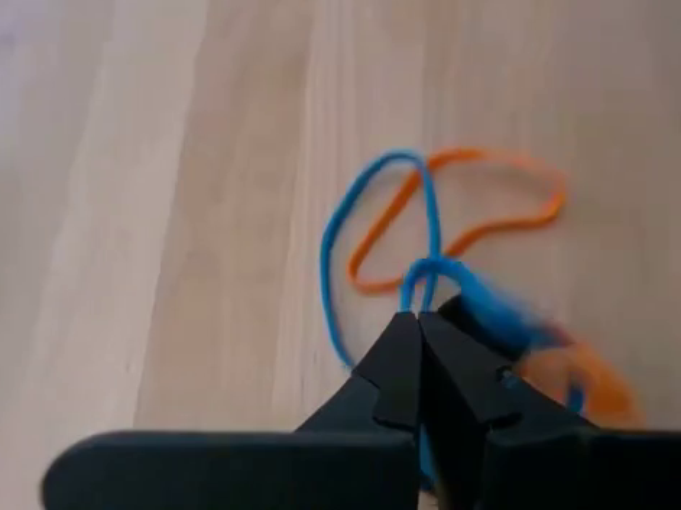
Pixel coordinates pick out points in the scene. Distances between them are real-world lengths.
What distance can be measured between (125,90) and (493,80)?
0.150 m

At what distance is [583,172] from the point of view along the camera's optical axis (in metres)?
0.149

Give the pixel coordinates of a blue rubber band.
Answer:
(331, 233)

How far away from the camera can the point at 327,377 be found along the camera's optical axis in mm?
149

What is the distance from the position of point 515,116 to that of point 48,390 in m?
0.190

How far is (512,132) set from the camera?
159 millimetres

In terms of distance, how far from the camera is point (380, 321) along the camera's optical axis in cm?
15.0

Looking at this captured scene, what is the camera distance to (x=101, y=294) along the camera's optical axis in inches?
6.92

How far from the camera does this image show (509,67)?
0.545ft

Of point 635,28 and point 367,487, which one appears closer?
point 367,487

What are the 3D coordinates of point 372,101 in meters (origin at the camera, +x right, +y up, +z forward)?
(0.012, 0.057, 0.175)

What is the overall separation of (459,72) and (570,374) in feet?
0.367

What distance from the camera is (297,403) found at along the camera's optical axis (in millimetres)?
149

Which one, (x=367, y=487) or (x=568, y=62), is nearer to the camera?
(x=367, y=487)

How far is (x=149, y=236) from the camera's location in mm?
179

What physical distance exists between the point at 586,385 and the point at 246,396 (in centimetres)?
10.4

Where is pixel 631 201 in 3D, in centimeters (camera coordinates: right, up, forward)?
(9.3, 1.7, 14.3)

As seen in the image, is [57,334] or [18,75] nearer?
[57,334]
